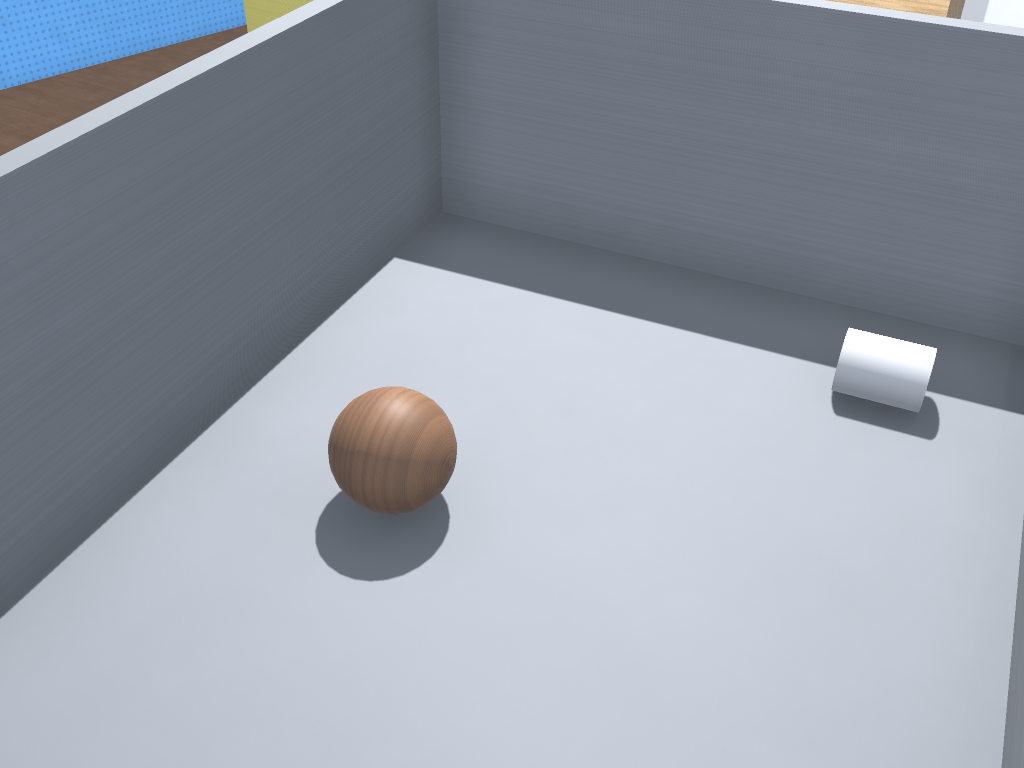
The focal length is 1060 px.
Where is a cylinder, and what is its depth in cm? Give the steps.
Pixel: (884, 369)
Endpoints: (839, 358), (928, 380)
Size in the image = sqrt((928 - 839)^2 + (380 - 358)^2) = 92 px
Physical size: about 4.4 cm
Distance from the camera = focal length * physical size / size in the image = 1060 * 4.4 / 92 = 50.7 cm
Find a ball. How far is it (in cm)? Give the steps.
Pixel: (392, 450)
Endpoints: (335, 479), (449, 422)
Size in the image = sqrt((449 - 335)^2 + (479 - 422)^2) = 127 px
Physical size: about 5.5 cm
Distance from the camera = focal length * physical size / size in the image = 1060 * 5.5 / 127 = 45.9 cm
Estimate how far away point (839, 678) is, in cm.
40.9
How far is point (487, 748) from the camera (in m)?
0.38
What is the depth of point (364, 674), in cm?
40.6
